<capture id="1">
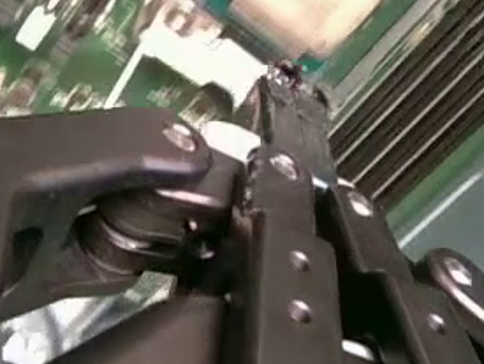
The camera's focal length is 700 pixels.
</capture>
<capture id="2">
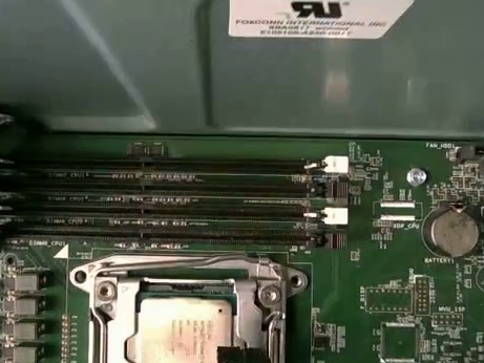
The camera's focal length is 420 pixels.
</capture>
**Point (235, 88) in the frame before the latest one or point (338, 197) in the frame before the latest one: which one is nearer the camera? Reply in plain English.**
Looks like point (338, 197) in the frame before the latest one.

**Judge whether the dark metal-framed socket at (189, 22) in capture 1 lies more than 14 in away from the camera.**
no

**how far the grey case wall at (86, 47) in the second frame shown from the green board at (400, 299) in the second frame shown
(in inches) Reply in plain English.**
Close to 6.3 in.

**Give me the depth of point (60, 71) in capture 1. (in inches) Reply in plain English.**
Estimated at 9.0 in.

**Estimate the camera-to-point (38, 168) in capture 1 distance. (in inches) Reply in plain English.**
Somewhere near 3.5 in.

